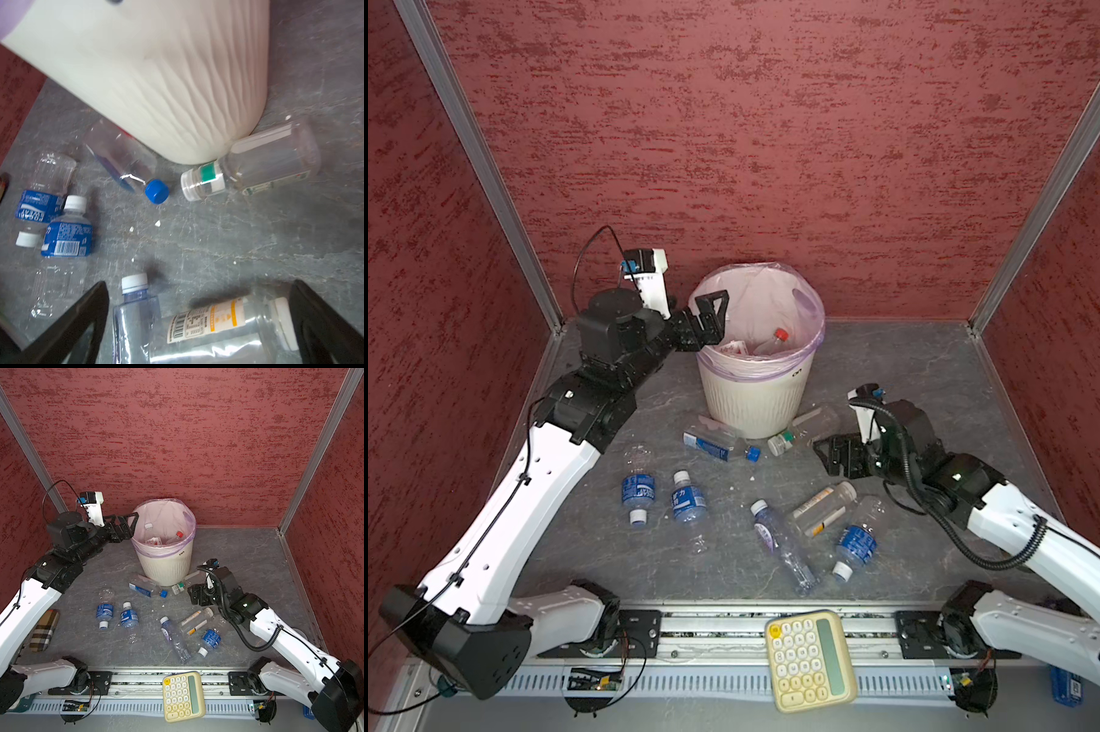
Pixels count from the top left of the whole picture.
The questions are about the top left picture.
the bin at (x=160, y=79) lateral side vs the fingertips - left
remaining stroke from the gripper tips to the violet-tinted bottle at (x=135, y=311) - 8.3 cm
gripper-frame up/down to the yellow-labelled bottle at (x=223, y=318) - 11.7 cm down
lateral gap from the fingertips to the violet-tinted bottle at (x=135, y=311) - 6.8 cm to the left
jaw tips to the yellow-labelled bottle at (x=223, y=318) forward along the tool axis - 5.8 cm
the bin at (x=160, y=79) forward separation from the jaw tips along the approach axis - 11.0 cm
